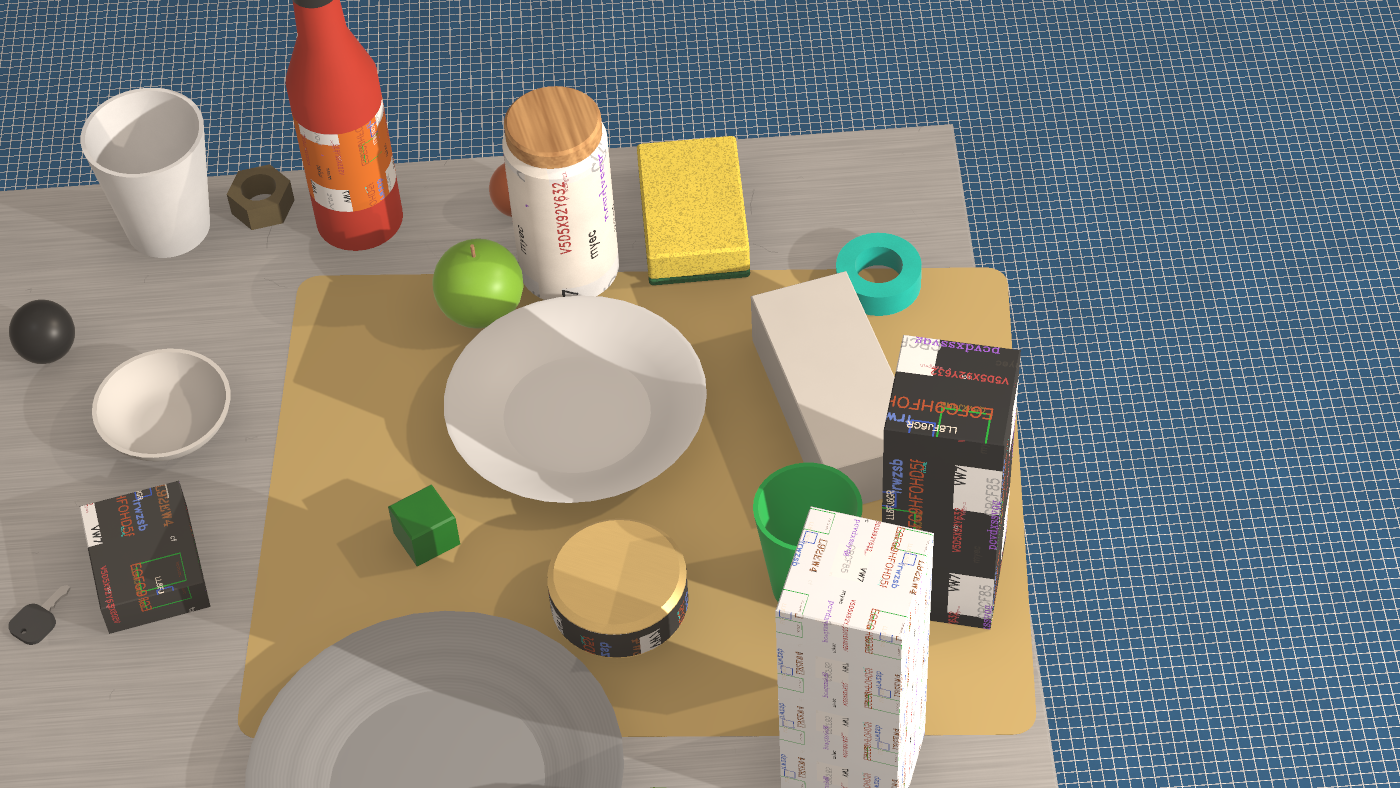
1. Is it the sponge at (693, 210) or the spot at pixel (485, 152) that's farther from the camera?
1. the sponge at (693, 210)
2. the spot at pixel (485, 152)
2
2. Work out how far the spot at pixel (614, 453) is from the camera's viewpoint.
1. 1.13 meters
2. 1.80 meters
2
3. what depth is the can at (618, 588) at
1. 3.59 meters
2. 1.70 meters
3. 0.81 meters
2
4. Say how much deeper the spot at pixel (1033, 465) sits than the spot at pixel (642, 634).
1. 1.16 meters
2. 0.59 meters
1
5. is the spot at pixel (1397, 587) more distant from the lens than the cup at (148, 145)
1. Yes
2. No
1
